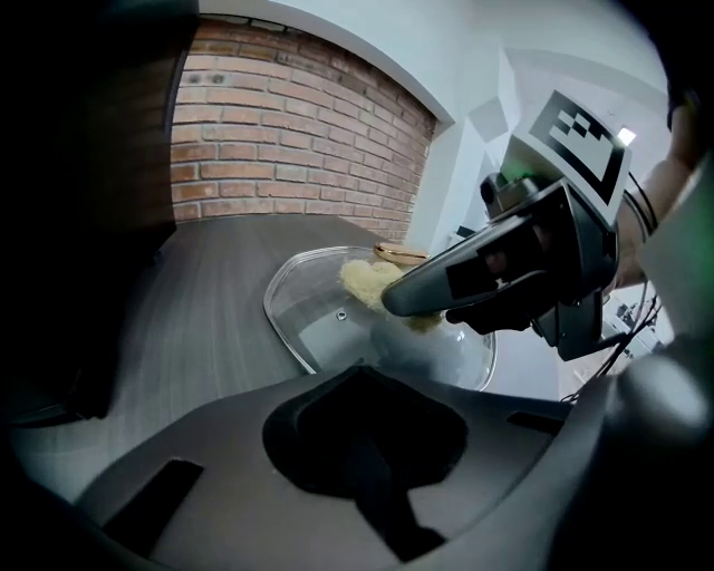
How far is the point at (359, 232) to the scrubber located at (364, 278)?
(A) 24.5 centimetres (B) 40.8 centimetres
B
How far is the point at (369, 293) to the point at (309, 294)?
(A) 9.7 centimetres (B) 4.5 centimetres
A
How far is the point at (280, 146) to the point at (359, 284)?
(A) 60.8 centimetres (B) 28.5 centimetres
A
How far is the point at (438, 155) to the point at (444, 171)?
(A) 11.0 centimetres (B) 17.1 centimetres (C) 26.8 centimetres
A
Looking at this photo, what's the depth of the point at (359, 232)?
(A) 51.5 centimetres (B) 461.7 centimetres (C) 222.2 centimetres (D) 106.9 centimetres
A
The point at (438, 155) is further than the scrubber located at (364, 278) by how much?
(A) 130.9 centimetres (B) 65.8 centimetres (C) 33.0 centimetres (D) 260.6 centimetres
B
what is distance of the point at (359, 284) to the camera
(A) 111.5 centimetres (B) 55.6 centimetres (C) 13.8 centimetres (D) 27.7 centimetres
C
